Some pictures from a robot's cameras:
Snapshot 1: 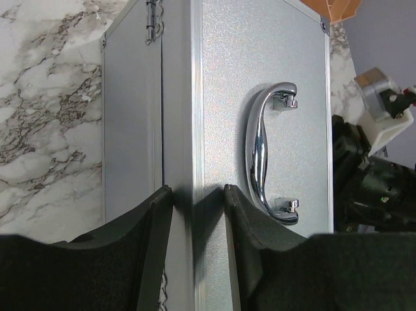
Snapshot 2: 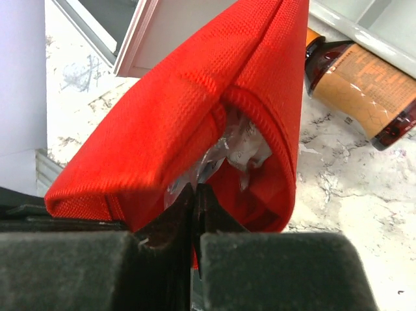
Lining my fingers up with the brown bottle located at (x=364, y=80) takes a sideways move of 4.0 inches to the right.
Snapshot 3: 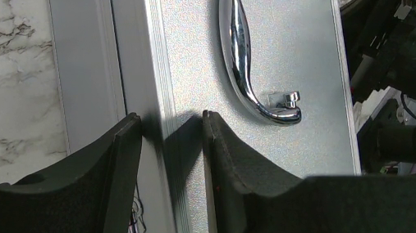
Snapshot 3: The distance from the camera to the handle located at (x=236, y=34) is 6.0 inches.
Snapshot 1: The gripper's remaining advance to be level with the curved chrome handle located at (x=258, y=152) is 0.8 inches.
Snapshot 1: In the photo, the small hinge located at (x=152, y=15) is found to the left of the gripper.
